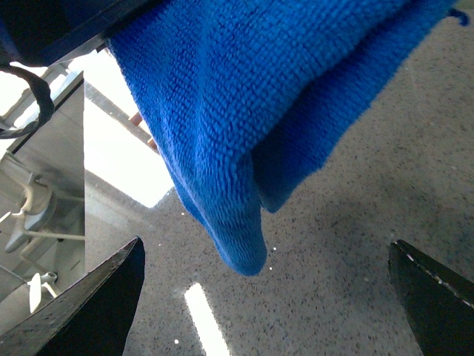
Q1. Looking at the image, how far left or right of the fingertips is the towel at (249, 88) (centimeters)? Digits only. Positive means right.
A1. -0.5

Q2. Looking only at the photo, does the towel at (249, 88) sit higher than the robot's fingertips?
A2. yes

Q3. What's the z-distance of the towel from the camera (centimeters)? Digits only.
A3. 7.6

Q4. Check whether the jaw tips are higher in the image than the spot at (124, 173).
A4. no

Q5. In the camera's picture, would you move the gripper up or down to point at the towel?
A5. up

